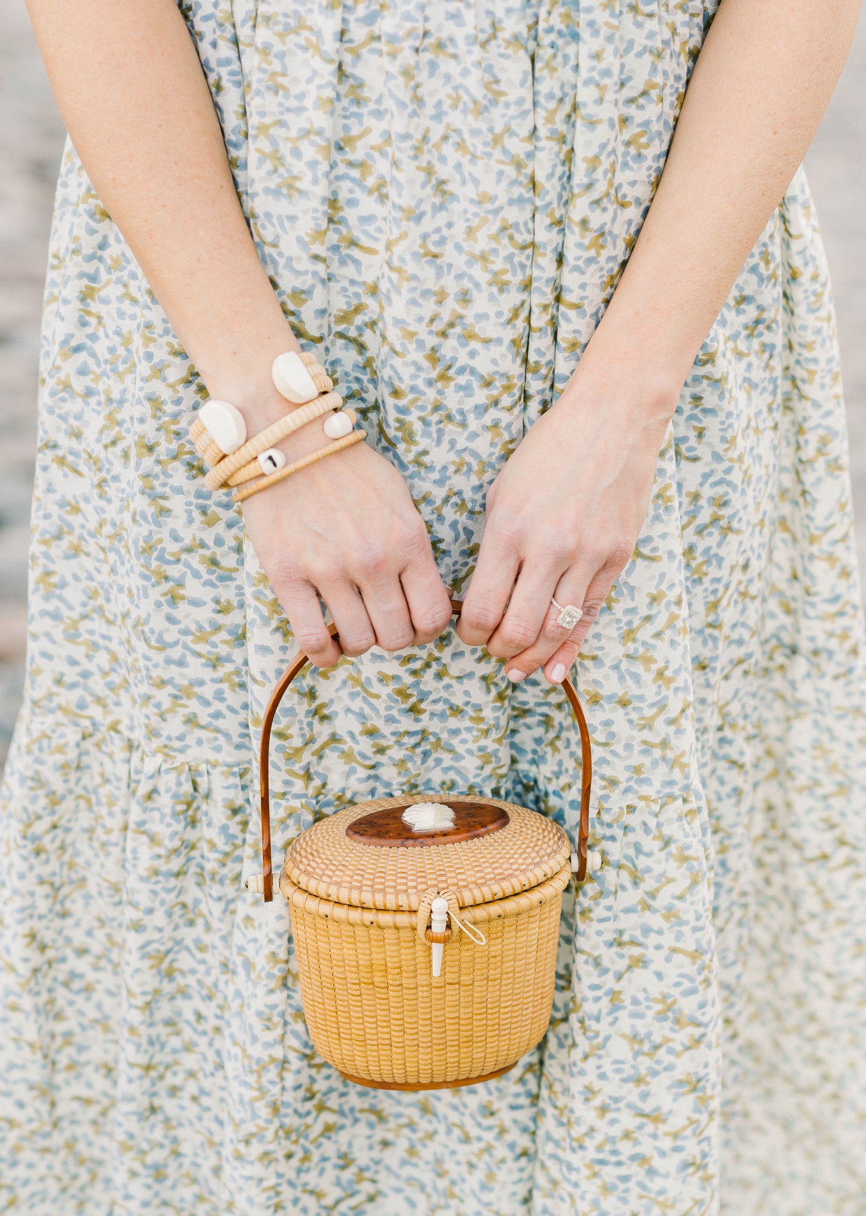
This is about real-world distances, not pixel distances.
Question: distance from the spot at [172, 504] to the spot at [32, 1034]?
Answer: About 30.9 cm.

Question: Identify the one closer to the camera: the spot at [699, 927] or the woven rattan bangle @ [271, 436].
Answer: The woven rattan bangle @ [271, 436].

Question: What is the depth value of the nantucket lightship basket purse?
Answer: About 57.0 cm.

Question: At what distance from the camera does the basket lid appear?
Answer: About 59.7 cm.

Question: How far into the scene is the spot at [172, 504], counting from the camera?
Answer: About 64.8 cm.

